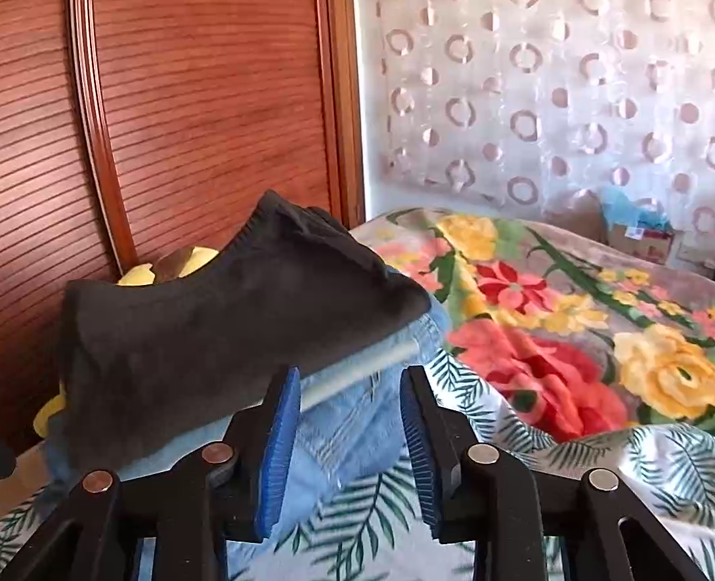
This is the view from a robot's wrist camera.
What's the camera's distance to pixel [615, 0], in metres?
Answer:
1.168 m
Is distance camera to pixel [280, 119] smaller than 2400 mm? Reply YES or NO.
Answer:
YES
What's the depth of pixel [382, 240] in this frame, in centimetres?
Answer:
112.4 cm
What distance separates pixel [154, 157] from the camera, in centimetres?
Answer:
77.0 cm
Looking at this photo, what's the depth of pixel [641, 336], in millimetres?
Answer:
771 mm
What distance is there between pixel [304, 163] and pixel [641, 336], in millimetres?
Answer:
971 mm
